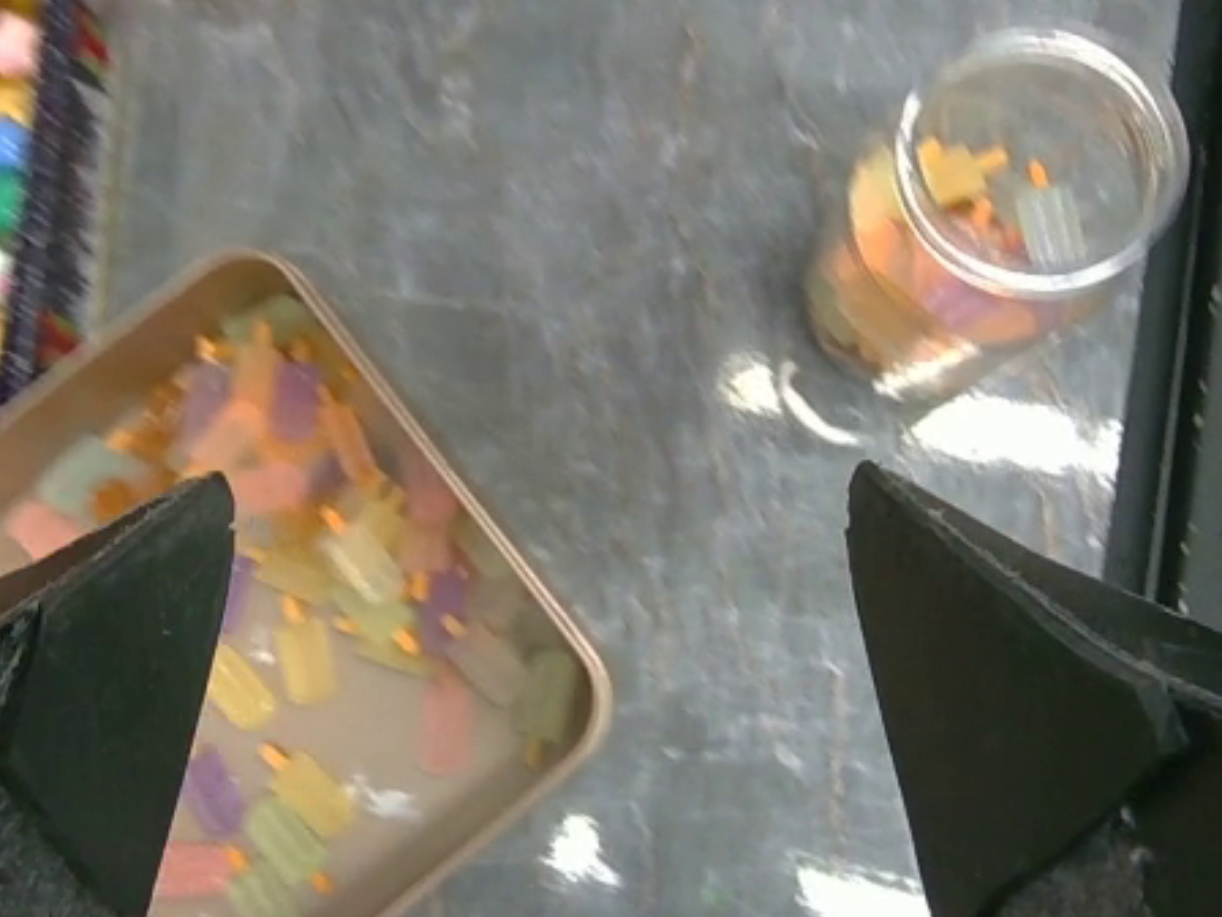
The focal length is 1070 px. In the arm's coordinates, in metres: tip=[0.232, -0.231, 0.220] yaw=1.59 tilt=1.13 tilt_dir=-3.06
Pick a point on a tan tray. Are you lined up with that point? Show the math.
Tan tray: at (390, 863)
Spot straight below the gripper: (624, 577)
Error right in the picture ≈ -0.075 m
Error up in the picture ≈ -0.089 m
Picture right, in the arm's axes = (cos(yaw), sin(yaw)) = (cos(1.59), sin(1.59)) = (-0.019, 1.000)
Picture up, in the arm's axes = (-sin(yaw), cos(yaw)) = (-1.000, -0.019)
Move = error right · picture right + error up · picture up = -0.075 · (-0.019, 1.000) + (-0.089) · (-1.000, -0.019) = (0.090, -0.073) m
Goal = tip + move = (0.232, -0.231) + (0.090, -0.073) = (0.322, -0.304) m
Distance to move = √(0.090² + (-0.073)²) = 0.116 m
Lined up (within 0.02 m)? 0.116 ≥ 0.02, so no
